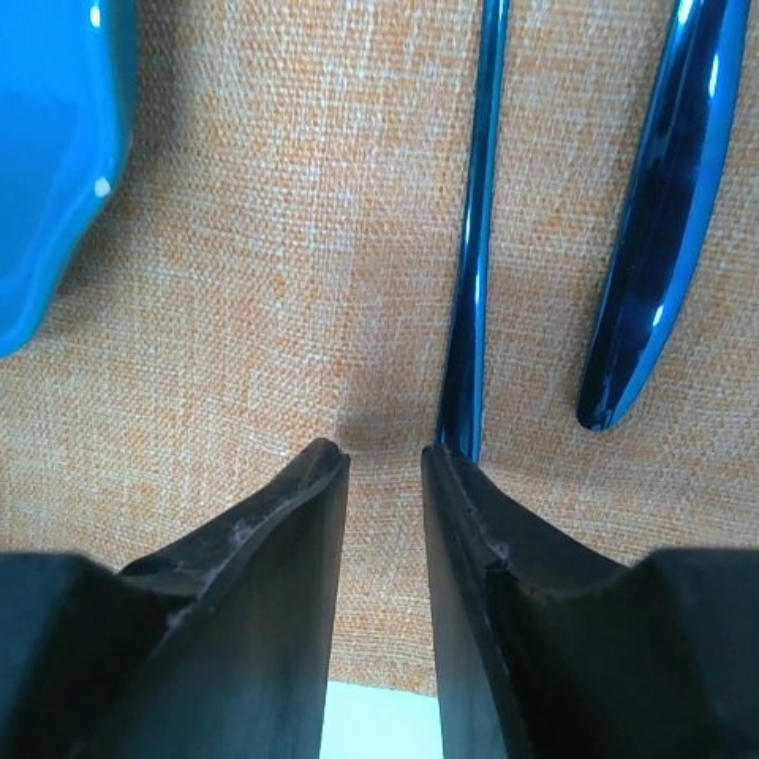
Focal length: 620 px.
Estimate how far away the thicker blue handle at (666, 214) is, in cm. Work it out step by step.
True size ~ 1.6 cm
Opposite edges: (625, 204), (707, 224)
Size in the image = sqrt((707 - 625)**2 + (224 - 204)**2) = 84 px
Distance from the camera = focal length * true size / size in the image = 620 * 1.6 / 84 = 11.8 cm
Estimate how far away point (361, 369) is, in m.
0.158
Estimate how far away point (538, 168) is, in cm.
13.0
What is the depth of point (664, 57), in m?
0.114
